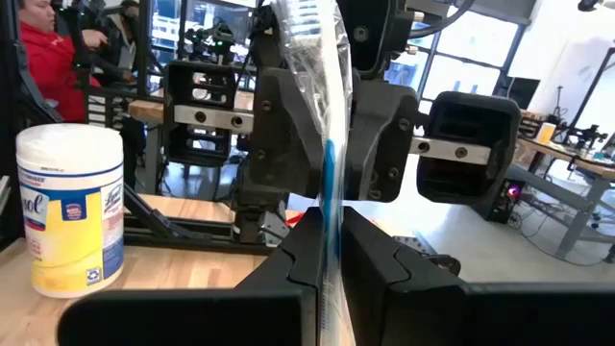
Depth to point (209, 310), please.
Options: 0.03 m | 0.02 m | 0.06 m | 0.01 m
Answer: 0.03 m
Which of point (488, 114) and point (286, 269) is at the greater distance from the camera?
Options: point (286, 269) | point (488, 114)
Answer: point (488, 114)
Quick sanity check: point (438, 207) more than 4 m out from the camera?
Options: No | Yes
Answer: No
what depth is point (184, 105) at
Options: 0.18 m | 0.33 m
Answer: 0.18 m
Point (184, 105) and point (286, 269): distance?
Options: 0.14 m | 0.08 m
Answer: 0.14 m
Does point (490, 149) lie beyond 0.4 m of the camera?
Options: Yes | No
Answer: No
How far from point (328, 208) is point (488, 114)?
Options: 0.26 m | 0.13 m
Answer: 0.13 m
